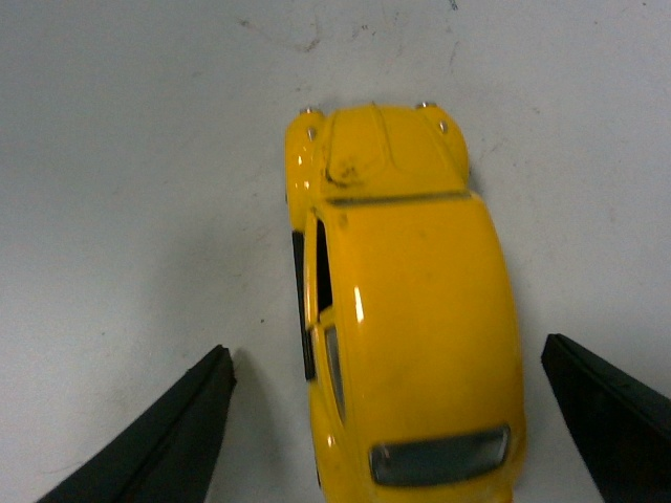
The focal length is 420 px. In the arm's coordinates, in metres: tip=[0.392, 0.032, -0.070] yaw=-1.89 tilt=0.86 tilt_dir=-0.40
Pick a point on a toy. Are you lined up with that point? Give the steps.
Toy: pixel (404, 314)
Where the gripper would land, going straight down: (368, 350)
Error right in the image ≈ 0.000 m
Error up in the image ≈ 0.002 m
Image right, in the arm's axes = (cos(yaw), sin(yaw)) = (cos(-1.89), sin(-1.89)) = (-0.314, -0.949)
Image up, in the arm's axes = (-sin(yaw), cos(yaw)) = (0.949, -0.314)
Move = error right × image right + error up × image up = 0.000 × (-0.314, -0.949) + 0.002 × (0.949, -0.314) = (0.002, -0.001) m
Goal = tip + move = (0.392, 0.032) + (0.002, -0.001) = (0.394, 0.031) m
Distance to move = √(0.002² + (-0.001)²) = 0.002 m
Lined up (within 0.02 m)? 0.002 < 0.02, so yes
